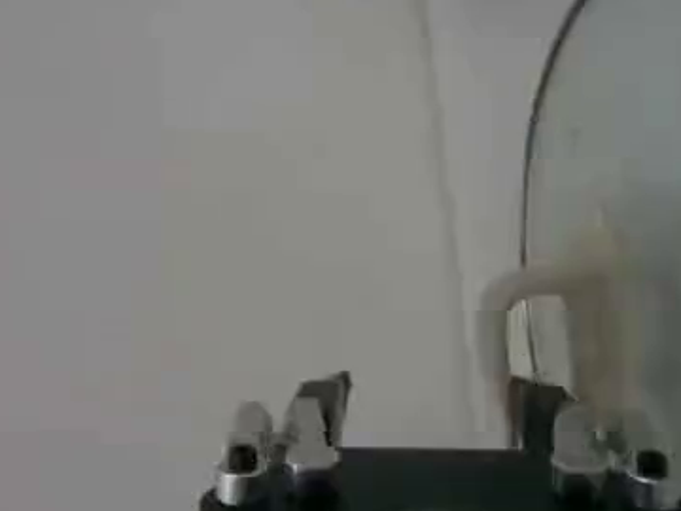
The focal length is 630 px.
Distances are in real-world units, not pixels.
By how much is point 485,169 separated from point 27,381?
42.1cm

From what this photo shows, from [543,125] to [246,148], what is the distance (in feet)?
0.968

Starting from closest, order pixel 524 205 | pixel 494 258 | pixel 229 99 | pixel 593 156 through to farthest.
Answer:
pixel 593 156
pixel 524 205
pixel 494 258
pixel 229 99

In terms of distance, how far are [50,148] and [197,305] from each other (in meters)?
0.177

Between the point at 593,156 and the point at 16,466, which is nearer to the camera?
the point at 593,156

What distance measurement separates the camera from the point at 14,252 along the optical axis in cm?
54.5

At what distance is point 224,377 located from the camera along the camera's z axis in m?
0.559

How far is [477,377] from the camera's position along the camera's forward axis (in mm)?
566

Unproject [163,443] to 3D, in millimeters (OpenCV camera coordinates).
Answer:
(-152, 163, 563)

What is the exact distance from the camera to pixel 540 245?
34.4 cm

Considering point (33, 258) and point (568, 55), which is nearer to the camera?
point (568, 55)

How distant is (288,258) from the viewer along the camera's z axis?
55.0 centimetres

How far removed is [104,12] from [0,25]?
0.270 feet

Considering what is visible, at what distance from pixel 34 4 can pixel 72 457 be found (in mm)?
379

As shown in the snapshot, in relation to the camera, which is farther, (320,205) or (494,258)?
(320,205)

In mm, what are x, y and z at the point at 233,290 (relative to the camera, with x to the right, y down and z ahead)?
(-91, 30, 552)

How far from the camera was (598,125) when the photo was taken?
252 millimetres

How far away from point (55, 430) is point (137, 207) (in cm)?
20.4

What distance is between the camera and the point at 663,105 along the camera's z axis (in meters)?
0.204

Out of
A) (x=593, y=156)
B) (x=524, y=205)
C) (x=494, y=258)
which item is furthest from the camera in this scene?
(x=494, y=258)

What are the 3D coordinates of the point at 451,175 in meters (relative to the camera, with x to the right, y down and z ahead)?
(0.097, -0.070, 0.534)

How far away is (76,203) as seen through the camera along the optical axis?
1.776 feet

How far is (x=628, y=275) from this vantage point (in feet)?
0.815
